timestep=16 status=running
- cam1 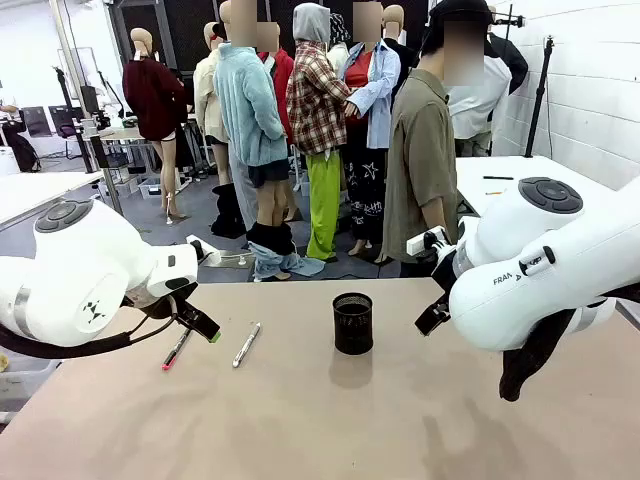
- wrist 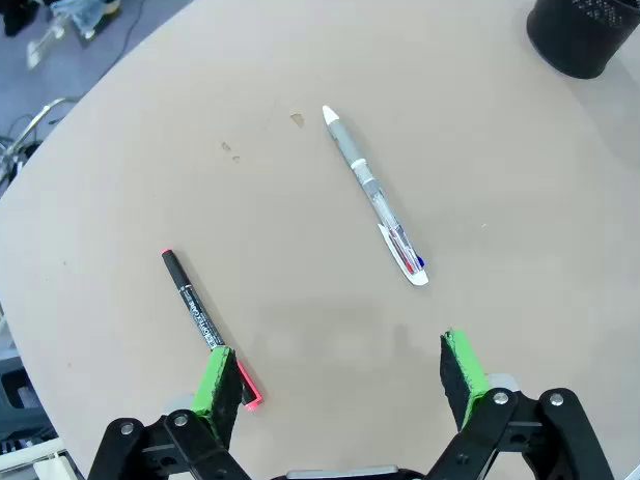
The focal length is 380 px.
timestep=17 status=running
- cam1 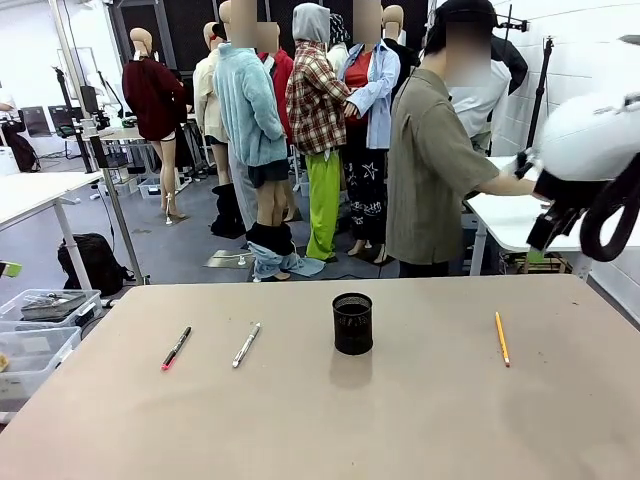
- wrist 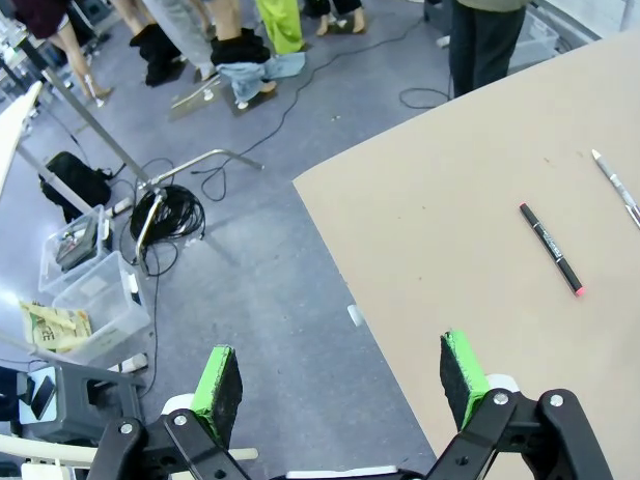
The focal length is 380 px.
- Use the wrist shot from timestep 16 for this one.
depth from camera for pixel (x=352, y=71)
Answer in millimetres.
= 268
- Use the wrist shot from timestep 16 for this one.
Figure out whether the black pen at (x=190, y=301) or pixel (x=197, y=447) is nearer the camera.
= pixel (x=197, y=447)
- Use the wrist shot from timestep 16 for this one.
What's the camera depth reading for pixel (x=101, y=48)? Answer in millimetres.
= 1471
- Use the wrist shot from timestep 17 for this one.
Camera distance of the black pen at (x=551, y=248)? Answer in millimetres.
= 376
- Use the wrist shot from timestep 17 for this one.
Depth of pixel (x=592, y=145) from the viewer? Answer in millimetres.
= 429
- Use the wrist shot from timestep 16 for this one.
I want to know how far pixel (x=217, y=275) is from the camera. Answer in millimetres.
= 266
